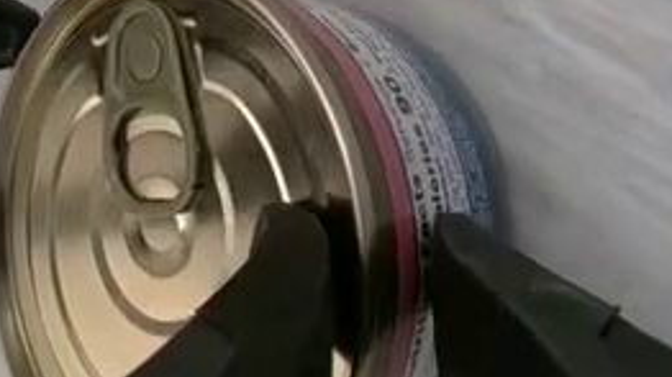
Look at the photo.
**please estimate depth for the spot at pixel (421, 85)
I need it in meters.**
Approximately 0.122 metres.

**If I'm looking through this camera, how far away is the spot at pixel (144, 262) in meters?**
Approximately 0.120 metres.

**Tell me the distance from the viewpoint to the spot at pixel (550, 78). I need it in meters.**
That's 0.125 metres.

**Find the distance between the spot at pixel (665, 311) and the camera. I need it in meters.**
0.119 metres, roughly.

